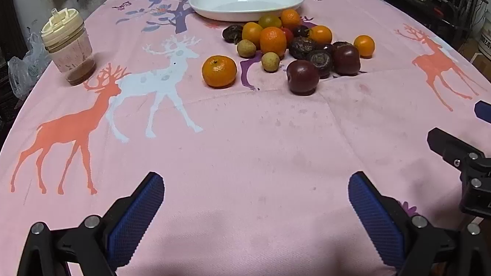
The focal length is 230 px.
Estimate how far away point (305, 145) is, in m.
0.21
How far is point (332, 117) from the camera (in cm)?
23.3
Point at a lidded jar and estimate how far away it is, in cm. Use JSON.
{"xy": [67, 50], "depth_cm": 25.4}
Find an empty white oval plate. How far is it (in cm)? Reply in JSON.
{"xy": [247, 1], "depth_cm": 50.3}
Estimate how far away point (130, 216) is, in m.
0.07
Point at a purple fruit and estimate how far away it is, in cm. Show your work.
Pixel: (303, 77)
Edges: (302, 60), (302, 95)
Size in the image = 95 - 60 = 35 px
Actual size ≈ 4.1 cm
Distance = focal length × actual size / size in the image = 230 × 4.1 / 35 = 26.9 cm
